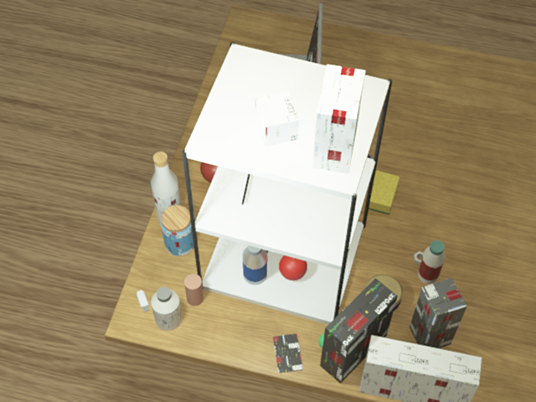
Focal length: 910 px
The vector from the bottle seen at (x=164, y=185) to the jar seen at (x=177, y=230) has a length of 0.1 meters.
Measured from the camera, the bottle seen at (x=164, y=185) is 2.0 meters away.
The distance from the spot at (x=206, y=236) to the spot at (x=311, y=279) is 0.3 meters.
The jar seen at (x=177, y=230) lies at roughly 2.0 meters from the camera.
